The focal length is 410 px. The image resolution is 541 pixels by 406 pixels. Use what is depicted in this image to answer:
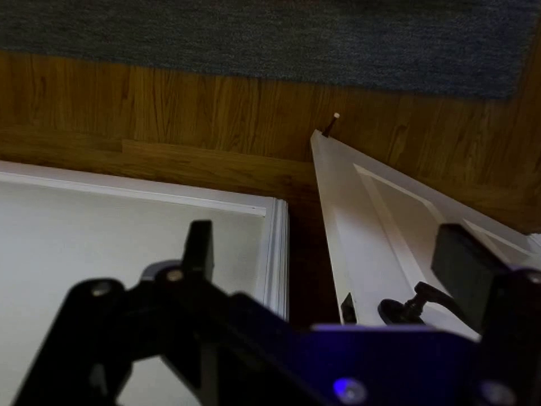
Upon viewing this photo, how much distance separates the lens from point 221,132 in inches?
57.23

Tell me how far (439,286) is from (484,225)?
920 millimetres

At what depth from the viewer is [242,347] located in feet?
0.274

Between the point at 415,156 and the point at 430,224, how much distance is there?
529mm

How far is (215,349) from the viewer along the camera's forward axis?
9.3cm

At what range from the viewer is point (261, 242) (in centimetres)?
119.5

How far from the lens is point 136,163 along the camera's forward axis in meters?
1.508

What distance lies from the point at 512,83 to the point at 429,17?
1.137ft

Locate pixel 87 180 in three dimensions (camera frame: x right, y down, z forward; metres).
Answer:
(-0.657, -0.082, 1.452)

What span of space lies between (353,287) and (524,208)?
53.21 inches

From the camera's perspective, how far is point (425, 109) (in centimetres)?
142.2

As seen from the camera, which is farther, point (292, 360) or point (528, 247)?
point (528, 247)

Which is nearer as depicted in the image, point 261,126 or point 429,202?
point 429,202

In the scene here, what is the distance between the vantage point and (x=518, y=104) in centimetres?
142.8

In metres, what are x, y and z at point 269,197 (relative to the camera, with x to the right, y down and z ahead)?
(-0.005, -0.022, 1.534)

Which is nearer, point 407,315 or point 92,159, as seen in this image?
point 407,315

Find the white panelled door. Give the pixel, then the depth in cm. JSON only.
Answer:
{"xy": [359, 247], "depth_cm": 66.6}

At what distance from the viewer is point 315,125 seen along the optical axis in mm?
1437

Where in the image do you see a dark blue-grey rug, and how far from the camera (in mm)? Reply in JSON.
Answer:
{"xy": [247, 39], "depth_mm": 1324}
